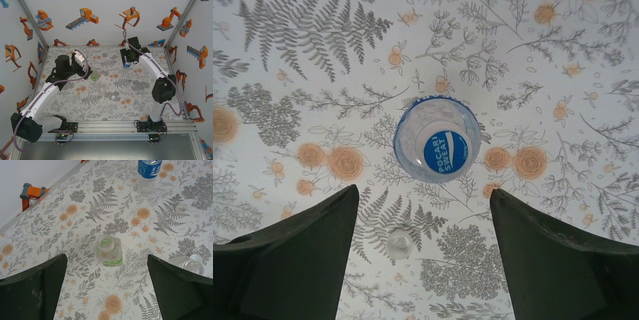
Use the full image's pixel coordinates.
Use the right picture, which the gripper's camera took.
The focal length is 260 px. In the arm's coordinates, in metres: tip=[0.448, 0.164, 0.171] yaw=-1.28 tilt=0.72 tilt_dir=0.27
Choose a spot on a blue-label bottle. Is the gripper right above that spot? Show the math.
Blue-label bottle: pixel (437, 146)
Where the gripper would land: (424, 179)
Offset right in the image ≈ 0.007 m
Offset up in the image ≈ 0.027 m
Image right, in the arm's axes = (cos(yaw), sin(yaw)) = (cos(-1.28), sin(-1.28)) = (0.287, -0.958)
Image up, in the arm's axes = (-sin(yaw), cos(yaw)) = (0.958, 0.287)
Move = offset right * image right + offset up * image up = 0.007 * (0.287, -0.958) + 0.027 * (0.958, 0.287) = (0.028, 0.001) m
Goal = tip + move = (0.448, 0.164) + (0.028, 0.001) = (0.476, 0.165) m
Length of the move = sqrt(0.028^2 + 0.001^2) = 0.028 m
Lined up (within 0.02 m)? 0.028 >= 0.02, so no
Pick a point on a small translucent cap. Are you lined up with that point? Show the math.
Small translucent cap: pixel (398, 243)
Where the gripper would land: (424, 179)
Offset right in the image ≈ -0.030 m
Offset up in the image ≈ -0.110 m
Image right, in the arm's axes = (cos(yaw), sin(yaw)) = (cos(-1.28), sin(-1.28)) = (0.287, -0.958)
Image up, in the arm's axes = (-sin(yaw), cos(yaw)) = (0.958, 0.287)
Move = offset right * image right + offset up * image up = -0.030 * (0.287, -0.958) + (-0.110) * (0.958, 0.287) = (-0.114, -0.003) m
Goal = tip + move = (0.448, 0.164) + (-0.114, -0.003) = (0.334, 0.161) m
Length of the move = sqrt((-0.114)^2 + (-0.003)^2) = 0.114 m
Lined up (within 0.02 m)? 0.114 >= 0.02, so no
